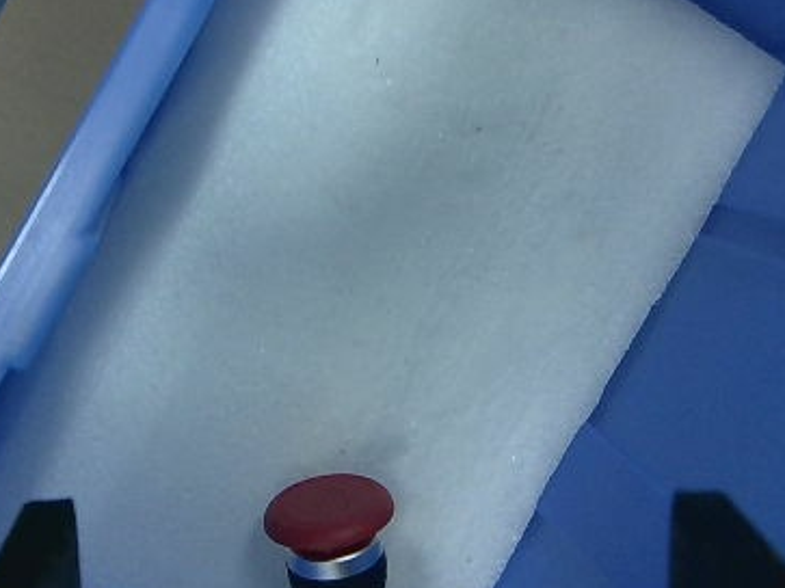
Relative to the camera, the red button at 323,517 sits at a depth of 28.8 centimetres.
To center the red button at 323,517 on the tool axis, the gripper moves 0.4 centimetres to the left and 5.8 centimetres down.
